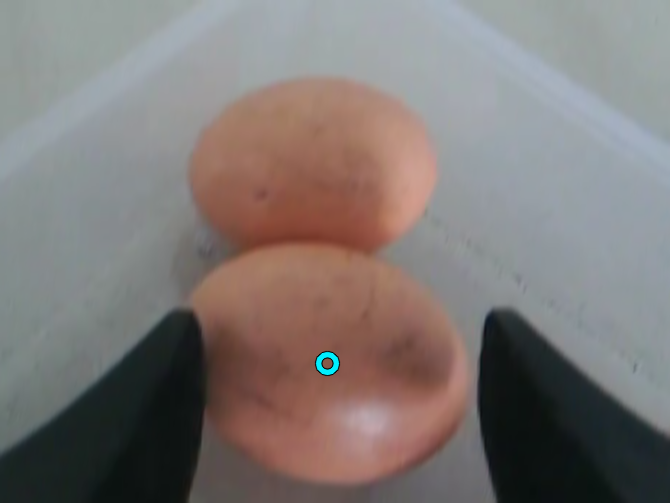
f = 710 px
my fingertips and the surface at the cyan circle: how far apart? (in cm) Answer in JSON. {"result_cm": 1}
